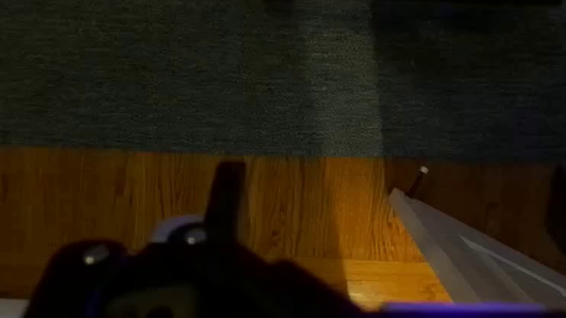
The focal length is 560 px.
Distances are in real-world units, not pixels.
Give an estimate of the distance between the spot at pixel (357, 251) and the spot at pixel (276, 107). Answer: approx. 0.41 metres
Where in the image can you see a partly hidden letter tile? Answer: I can't spot any partly hidden letter tile.
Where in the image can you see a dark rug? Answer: (71, 38)
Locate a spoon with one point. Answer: There isn't a spoon in this view.
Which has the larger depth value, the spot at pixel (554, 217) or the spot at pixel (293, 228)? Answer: the spot at pixel (293, 228)
